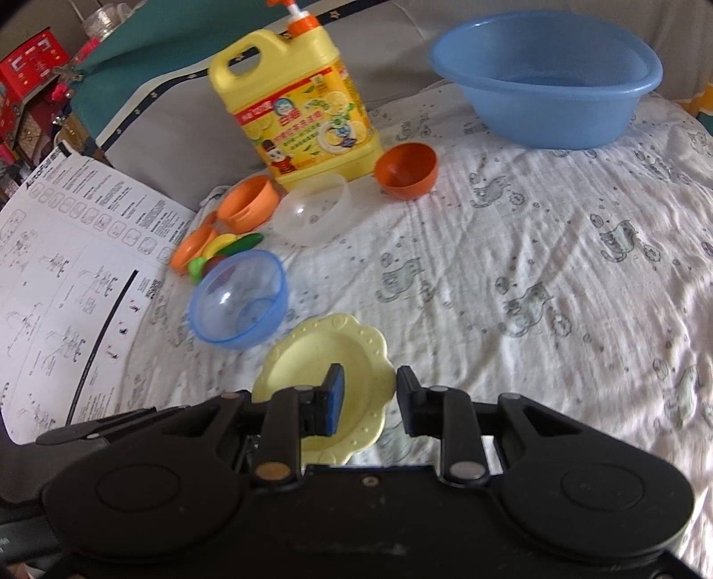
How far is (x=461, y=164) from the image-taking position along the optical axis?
12.91 inches

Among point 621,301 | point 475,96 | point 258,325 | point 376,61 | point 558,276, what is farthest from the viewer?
point 376,61

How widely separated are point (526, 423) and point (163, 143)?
743 millimetres

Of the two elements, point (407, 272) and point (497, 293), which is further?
point (407, 272)

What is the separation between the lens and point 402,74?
0.411 metres

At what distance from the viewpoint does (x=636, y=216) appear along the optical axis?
0.679 feet

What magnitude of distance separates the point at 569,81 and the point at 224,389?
1.900ft

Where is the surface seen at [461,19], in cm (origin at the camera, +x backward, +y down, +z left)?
(-34.1, -39.6, -13.3)

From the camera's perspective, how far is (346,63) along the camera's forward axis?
0.414 meters

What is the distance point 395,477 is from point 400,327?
0.196m

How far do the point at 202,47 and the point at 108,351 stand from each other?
0.551 metres

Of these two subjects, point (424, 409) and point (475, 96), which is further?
point (475, 96)

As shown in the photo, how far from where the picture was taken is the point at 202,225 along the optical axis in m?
0.515

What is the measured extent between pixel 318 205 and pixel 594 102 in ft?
1.061

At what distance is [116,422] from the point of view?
0.137m

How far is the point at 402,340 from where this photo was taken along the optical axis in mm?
243

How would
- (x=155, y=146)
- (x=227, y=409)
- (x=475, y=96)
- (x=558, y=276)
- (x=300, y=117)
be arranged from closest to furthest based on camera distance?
(x=227, y=409) < (x=558, y=276) < (x=475, y=96) < (x=300, y=117) < (x=155, y=146)

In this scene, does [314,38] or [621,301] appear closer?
[621,301]

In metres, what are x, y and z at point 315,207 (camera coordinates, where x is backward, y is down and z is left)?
(-0.386, -0.104, 0.065)

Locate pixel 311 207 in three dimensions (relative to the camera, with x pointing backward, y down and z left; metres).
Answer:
(-0.379, -0.102, 0.068)

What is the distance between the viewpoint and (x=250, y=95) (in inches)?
12.24

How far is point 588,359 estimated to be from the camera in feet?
0.570

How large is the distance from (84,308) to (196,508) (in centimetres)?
61.1
